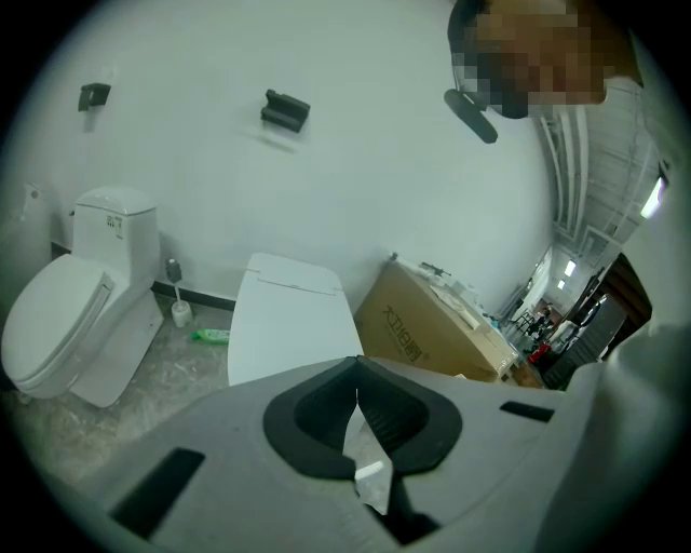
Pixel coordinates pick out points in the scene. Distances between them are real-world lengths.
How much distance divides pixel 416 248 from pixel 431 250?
5.51 inches

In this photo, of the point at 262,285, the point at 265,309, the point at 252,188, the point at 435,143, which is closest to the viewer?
the point at 265,309

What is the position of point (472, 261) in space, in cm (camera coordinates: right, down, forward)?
(111.4, -14.0, 129.7)

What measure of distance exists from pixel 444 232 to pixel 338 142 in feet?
2.823

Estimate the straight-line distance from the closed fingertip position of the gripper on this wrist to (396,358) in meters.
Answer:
0.765

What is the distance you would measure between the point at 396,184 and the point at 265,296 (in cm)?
78.0

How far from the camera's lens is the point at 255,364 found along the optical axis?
0.308 m

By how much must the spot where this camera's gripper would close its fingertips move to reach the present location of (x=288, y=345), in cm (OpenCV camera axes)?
(-16.9, 12.4, 28.2)

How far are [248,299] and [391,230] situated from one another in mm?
776

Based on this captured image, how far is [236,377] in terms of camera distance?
26.3 centimetres

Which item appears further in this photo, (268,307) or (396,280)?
(396,280)

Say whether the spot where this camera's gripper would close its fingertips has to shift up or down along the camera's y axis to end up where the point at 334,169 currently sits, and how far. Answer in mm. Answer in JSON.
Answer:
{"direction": "up", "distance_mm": 527}

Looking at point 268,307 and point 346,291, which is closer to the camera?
point 268,307

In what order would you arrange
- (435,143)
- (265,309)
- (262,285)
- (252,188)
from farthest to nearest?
(435,143) > (252,188) > (262,285) > (265,309)

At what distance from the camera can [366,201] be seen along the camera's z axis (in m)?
0.760

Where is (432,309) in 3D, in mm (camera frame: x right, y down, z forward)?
(355, 141, 662)

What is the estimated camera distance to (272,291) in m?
0.512

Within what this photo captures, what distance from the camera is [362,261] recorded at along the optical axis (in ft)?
3.138

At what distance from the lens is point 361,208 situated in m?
0.776

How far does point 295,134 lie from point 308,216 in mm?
360

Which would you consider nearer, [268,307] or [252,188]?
[268,307]

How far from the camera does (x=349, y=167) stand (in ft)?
2.132

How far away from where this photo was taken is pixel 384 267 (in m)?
1.023

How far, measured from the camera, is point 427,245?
1029mm

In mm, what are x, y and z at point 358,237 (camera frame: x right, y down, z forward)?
(43, -215, 861)

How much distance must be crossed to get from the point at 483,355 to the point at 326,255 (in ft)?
2.701

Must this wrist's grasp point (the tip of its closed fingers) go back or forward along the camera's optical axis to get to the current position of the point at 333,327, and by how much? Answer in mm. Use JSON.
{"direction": "forward", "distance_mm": 405}
